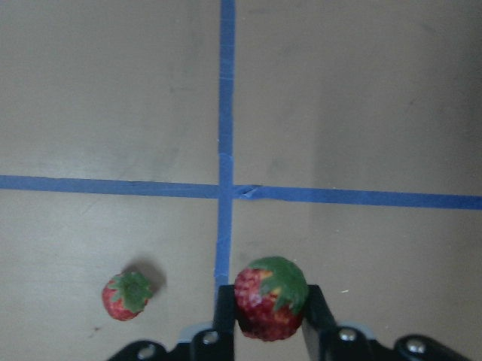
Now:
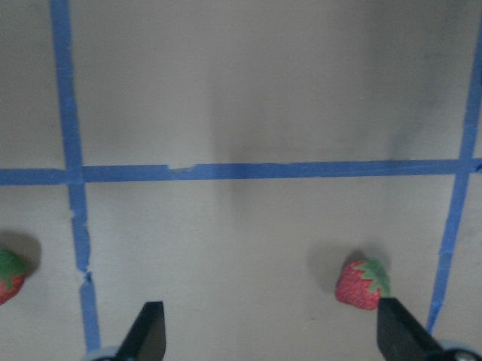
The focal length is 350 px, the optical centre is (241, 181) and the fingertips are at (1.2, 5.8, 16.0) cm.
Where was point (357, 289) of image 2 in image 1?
[104, 298]
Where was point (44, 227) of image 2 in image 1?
out of view
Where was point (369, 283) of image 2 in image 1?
[112, 293]
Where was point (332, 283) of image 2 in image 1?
[101, 292]
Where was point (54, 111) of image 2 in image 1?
out of view
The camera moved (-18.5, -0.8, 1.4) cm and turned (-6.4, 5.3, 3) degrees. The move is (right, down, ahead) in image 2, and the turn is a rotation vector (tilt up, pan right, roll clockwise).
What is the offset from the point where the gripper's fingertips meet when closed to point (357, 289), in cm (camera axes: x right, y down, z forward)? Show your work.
Match in image 1: (104, 298)
Lens distortion: small
With the camera's turn undone = (104, 298) rotated by (6.4, -5.3, -3) degrees = (76, 268)
Parallax in x = 76 − 357 = -281 px
Pixels from centre = 76 − 241 = -165 px
Depth = (focal length × move right − pixels from centre × move ahead) ÷ parallax = (350 × (-18.5) − (-165) × 1.4) ÷ (-281) = (-6475 − (-231)) ÷ (-281) = -6244 ÷ (-281) = 22.2 cm
Right of the camera = (x − centre x) × depth ÷ focal length = (357 − 241) × 22.2 ÷ 350 = 7.4 cm
Down from the camera = (y − centre y) × depth ÷ focal length = (289 − 181) × 22.2 ÷ 350 = 6.9 cm
Offset = (right, down, depth) − fingertips = (7.4, 6.9, 22.2) − (1.2, 5.8, 16.0) = (6.2, 1.1, 6.2) cm
Would the fingertips close on that exact spot? no
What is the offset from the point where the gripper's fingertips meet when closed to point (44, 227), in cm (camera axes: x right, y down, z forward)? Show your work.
Match in image 1: out of view, so can't triangulate
Depth by eye ≈ 21.1 cm
Right of the camera = (x − centre x) × depth ÷ focal length = (44 − 241) × 21.1 ÷ 350 = -11.9 cm
Down from the camera = (y − centre y) × depth ÷ focal length = (227 − 181) × 21.1 ÷ 350 = 2.8 cm
Offset = (right, down, depth) − fingertips = (-11.9, 2.8, 21.1) − (1.2, 5.8, 16.0) = (-13.1, -3.0, 5.1) cm
Would the fingertips close on that exact spot? no
